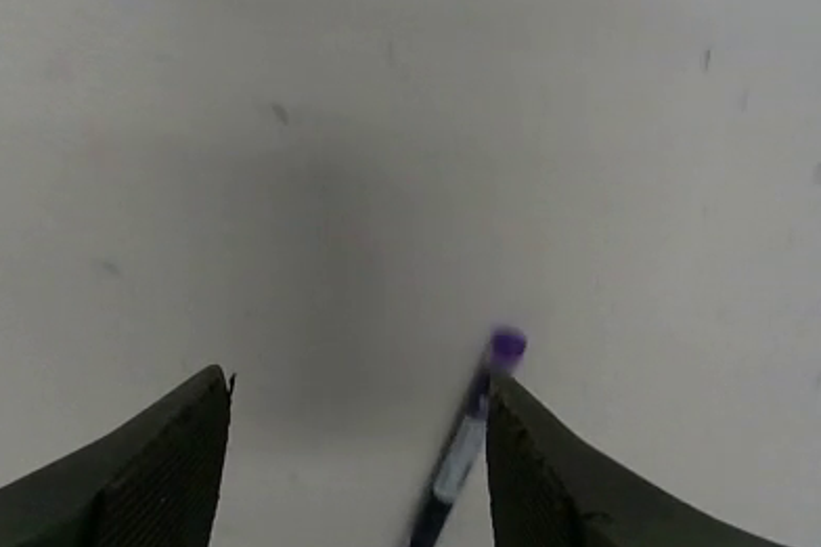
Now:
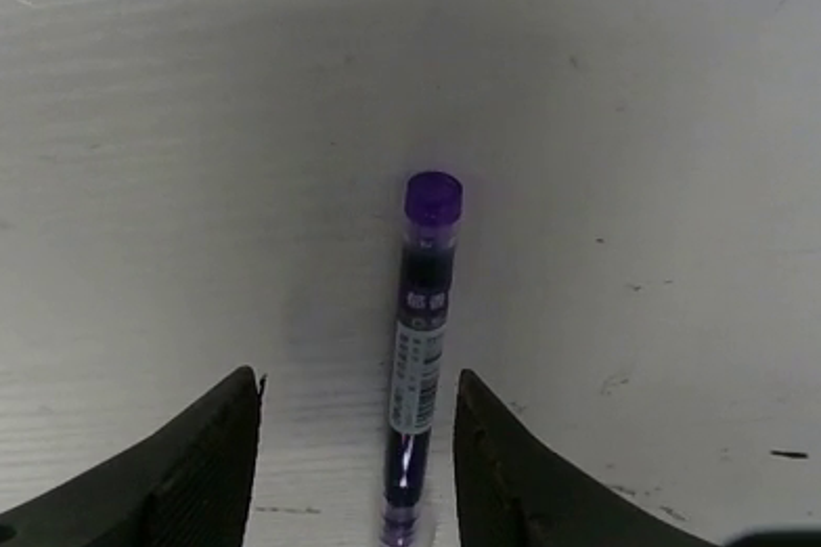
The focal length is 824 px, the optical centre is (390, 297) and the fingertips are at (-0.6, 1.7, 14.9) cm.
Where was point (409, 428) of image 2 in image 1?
[448, 492]
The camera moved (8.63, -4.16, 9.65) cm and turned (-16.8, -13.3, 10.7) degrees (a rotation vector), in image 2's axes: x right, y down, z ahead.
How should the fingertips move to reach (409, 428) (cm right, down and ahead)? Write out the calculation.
In image 1: (448, 492)
Lens distortion: small
Without the rotation = (448, 492) rotated by (16.8, 13.3, -10.7) degrees = (657, 218)
Parallax in x = 657 - 409 = 248 px
Pixels from centre = 657 - 390 = 267 px
Depth = (focal length * move right - pixels from centre * move ahead) / parallax = (824 * 8.63 - 267 * 9.65) / 248 = (7111.12 - 2576.55) / 248 = 4534.57 / 248 = 18.3 cm
Right of the camera = (x - centre x) * depth / focal length = (409 - 390) * 18.3 / 824 = 0.4 cm
Down from the camera = (y - centre y) * depth / focal length = (428 - 297) * 18.3 / 824 = 2.9 cm
From the fingertips = (right, down, depth) - fingertips = (0.4, 2.9, 18.3) - (-0.6, 1.7, 14.9) = (1.0, 1.2, 3.4) cm
Is that point where the fingertips would close? no
